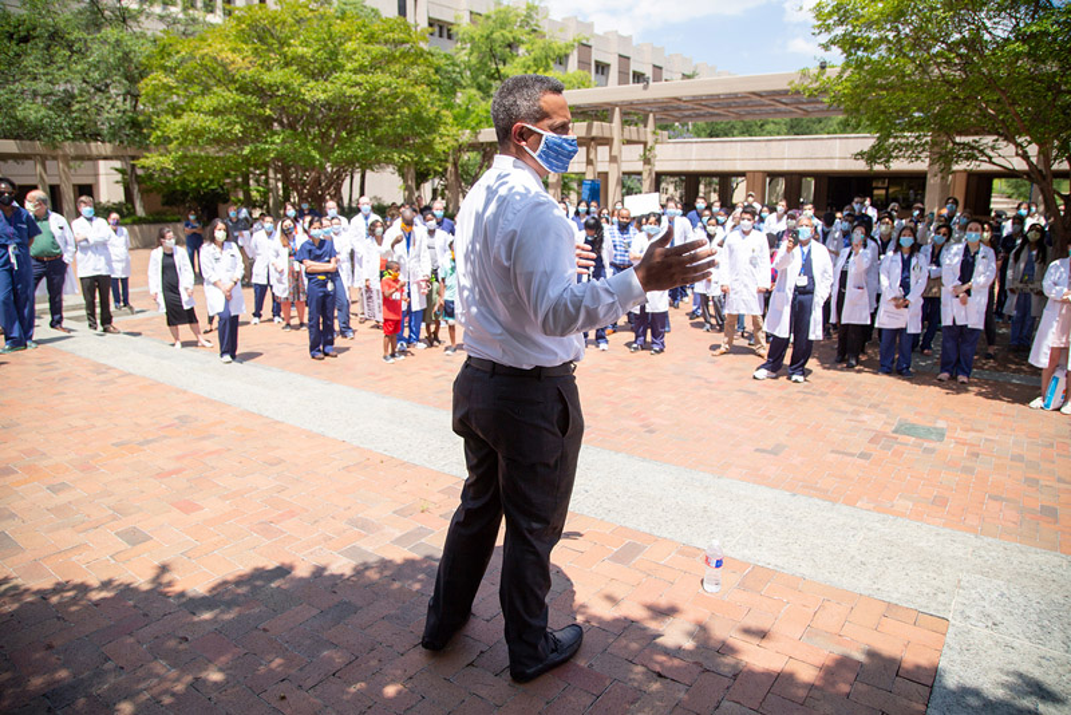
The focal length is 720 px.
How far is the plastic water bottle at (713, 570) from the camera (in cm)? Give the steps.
Opposite edges: (715, 541), (711, 593)
Physical span ~ 28.2 cm
Span in the image = sqrt((715 - 711)**2 + (593 - 541)**2) = 52 px
Depth = focal length * physical span / span in the image = 720 * 28.2 / 52 = 390.5 cm
